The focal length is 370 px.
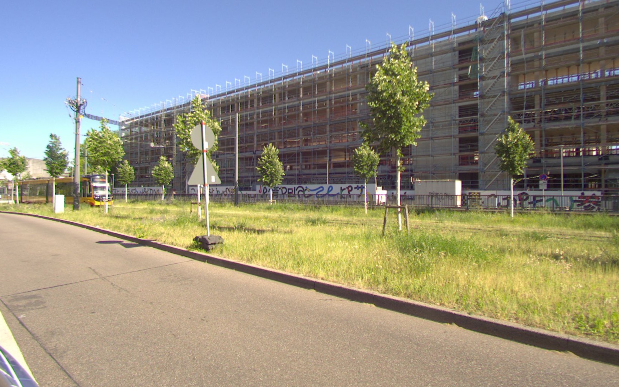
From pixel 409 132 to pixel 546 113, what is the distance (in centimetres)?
3613

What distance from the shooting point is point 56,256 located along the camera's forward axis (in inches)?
321

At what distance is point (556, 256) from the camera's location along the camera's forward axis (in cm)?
734

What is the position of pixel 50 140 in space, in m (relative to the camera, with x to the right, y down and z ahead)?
(-21.30, -4.24, 29.21)

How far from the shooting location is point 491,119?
41.6 m

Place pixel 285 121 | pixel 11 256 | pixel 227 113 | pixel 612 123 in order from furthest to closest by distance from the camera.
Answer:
pixel 227 113 > pixel 285 121 > pixel 612 123 > pixel 11 256

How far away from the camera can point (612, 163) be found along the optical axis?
116 ft

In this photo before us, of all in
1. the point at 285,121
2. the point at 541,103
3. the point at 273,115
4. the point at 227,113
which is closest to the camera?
the point at 541,103

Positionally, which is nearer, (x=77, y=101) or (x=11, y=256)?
(x=11, y=256)

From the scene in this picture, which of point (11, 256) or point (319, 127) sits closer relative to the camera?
point (11, 256)

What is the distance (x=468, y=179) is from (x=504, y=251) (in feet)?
141

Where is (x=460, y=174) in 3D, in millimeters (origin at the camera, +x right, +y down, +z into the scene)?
(19343, -2366, 47614)

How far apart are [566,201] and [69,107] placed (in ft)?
139

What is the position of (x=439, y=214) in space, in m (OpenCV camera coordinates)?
(8.00, 1.21, 22.79)

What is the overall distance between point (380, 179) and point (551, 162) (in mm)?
19231

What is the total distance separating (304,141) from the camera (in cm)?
6878

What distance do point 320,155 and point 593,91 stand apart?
3784 cm

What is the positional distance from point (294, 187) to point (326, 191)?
5.60 meters

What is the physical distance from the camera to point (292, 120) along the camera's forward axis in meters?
71.1

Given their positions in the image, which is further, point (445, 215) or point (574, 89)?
point (574, 89)

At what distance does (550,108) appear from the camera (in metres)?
38.0

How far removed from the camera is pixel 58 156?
29.2m

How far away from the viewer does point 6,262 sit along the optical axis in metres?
7.63
